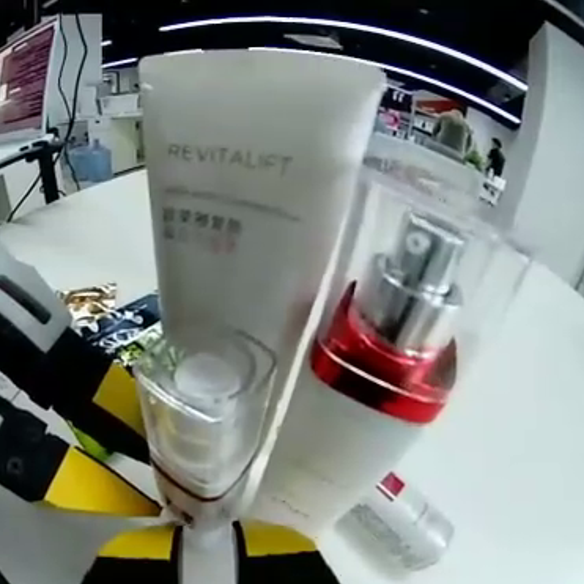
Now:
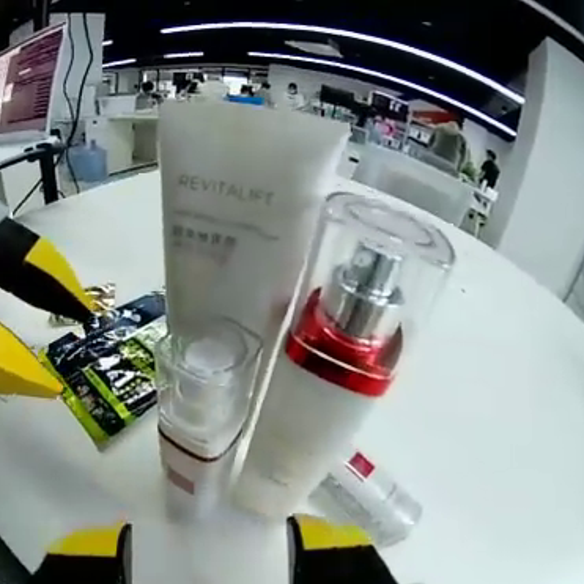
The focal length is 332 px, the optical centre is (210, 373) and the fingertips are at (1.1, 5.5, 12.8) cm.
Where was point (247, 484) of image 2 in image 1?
[260, 514]
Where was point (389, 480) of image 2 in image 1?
[420, 499]
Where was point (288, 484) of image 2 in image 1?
[310, 514]
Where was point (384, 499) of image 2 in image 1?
[416, 520]
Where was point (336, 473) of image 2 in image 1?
[366, 497]
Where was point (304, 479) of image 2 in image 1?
[330, 509]
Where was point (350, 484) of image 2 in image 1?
[379, 506]
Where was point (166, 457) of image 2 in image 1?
[163, 489]
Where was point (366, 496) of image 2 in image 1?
[395, 517]
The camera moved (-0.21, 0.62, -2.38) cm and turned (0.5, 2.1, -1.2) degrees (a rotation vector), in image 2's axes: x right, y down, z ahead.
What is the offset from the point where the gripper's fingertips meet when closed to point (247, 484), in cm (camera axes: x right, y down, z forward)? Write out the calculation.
Match in image 1: (260, 514)
Lens distortion: too large to triangulate
Depth by eye ≈ 16.4 cm
Right of the camera ≈ 1.9 cm
Down from the camera ≈ 5.7 cm
From the fingertips = (right, down, depth) - fingertips = (1.9, 5.7, 16.4) - (1.1, 5.5, 12.8) = (0.8, 0.2, 3.6) cm
If I closed now, would that point be between the fingertips? no
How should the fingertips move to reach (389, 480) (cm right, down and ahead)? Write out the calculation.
Match in image 1: (420, 499)
Lens distortion: too large to triangulate
Depth by eye ≈ 16.6 cm
Right of the camera ≈ 10.4 cm
Down from the camera ≈ 6.2 cm
From the fingertips = (right, down, depth) - fingertips = (10.4, 6.2, 16.6) - (1.1, 5.5, 12.8) = (9.3, 0.7, 3.8) cm
If I closed now, would that point be between the fingertips? no
